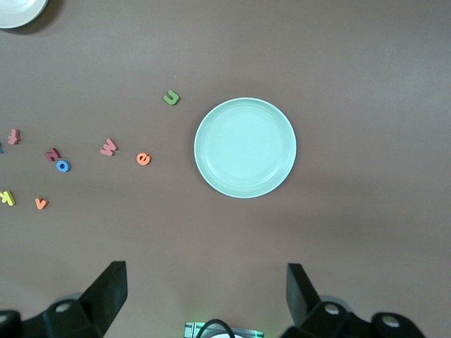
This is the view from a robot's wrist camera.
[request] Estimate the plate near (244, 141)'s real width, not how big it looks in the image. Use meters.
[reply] 0.196
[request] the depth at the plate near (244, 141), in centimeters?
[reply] 54.4
